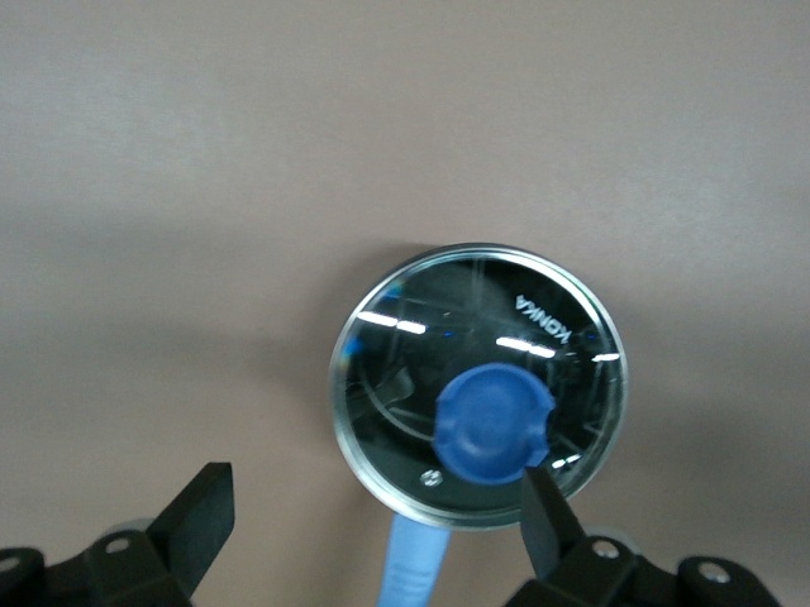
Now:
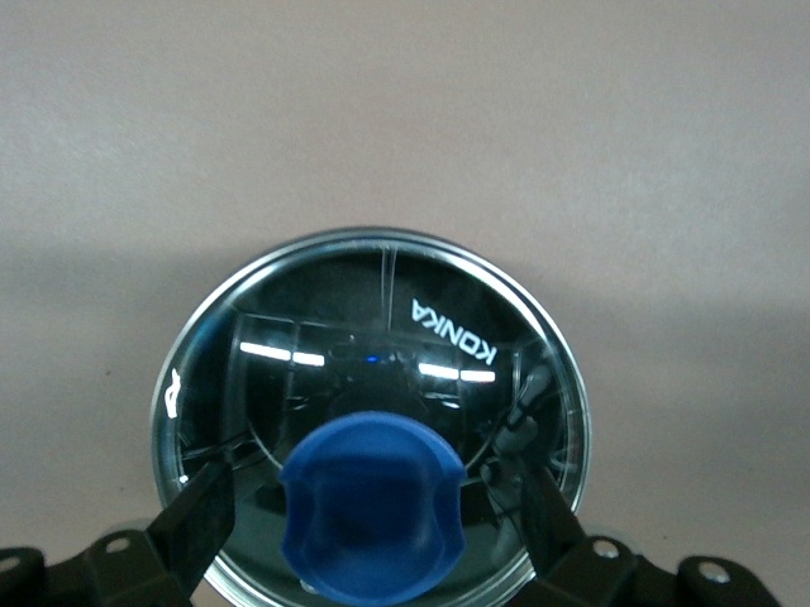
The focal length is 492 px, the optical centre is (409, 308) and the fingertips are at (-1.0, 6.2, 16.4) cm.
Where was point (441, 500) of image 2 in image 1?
[536, 422]
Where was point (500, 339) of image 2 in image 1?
[570, 329]
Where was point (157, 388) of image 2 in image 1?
[338, 343]
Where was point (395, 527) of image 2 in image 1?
[505, 438]
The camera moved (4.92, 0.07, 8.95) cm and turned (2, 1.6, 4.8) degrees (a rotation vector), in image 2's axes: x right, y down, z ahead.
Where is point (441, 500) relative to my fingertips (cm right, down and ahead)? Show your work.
Match in image 1: (536, 422)
Lens distortion: small
With the camera's turn undone = (536, 422) rotated by (-2, -1.6, -4.8) degrees = (532, 429)
Disparity in x = 532 - 441 = 91 px
Pixels from centre = 532 - 409 = 123 px
Depth = (focal length * move right - pixels from centre * move ahead) / disparity = (492 * 4.92 - 123 * 8.95) / 91 = (2420.64 - 1100.85) / 91 = 1319.79 / 91 = 14.5 cm
Right of the camera = (x - centre x) * depth / focal length = (441 - 409) * 14.5 / 492 = 0.9 cm
Down from the camera = (y - centre y) * depth / focal length = (500 - 308) * 14.5 / 492 = 5.7 cm
Offset = (right, down, depth) - fingertips = (0.9, 5.7, 14.5) - (-1.0, 6.2, 16.4) = (1.9, -0.5, -1.9) cm
Between the fingers? yes
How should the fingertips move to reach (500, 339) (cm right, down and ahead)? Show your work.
Match in image 1: (570, 329)
Lens distortion: small
With the camera's turn undone = (570, 329) rotated by (-2, -1.6, -4.8) degrees = (557, 333)
Disparity in x = 557 - 500 = 57 px
Pixels from centre = 557 - 409 = 148 px
Depth = (focal length * move right - pixels from centre * move ahead) / disparity = (492 * 4.92 - 148 * 8.95) / 57 = (2420.64 - 1324.6) / 57 = 1096.04 / 57 = 19.2 cm
Right of the camera = (x - centre x) * depth / focal length = (500 - 409) * 19.2 / 492 = 3.6 cm
Down from the camera = (y - centre y) * depth / focal length = (339 - 308) * 19.2 / 492 = 1.2 cm
Offset = (right, down, depth) - fingertips = (3.6, 1.2, 19.2) - (-1.0, 6.2, 16.4) = (4.6, -5.0, 2.8) cm
Between the fingers? no
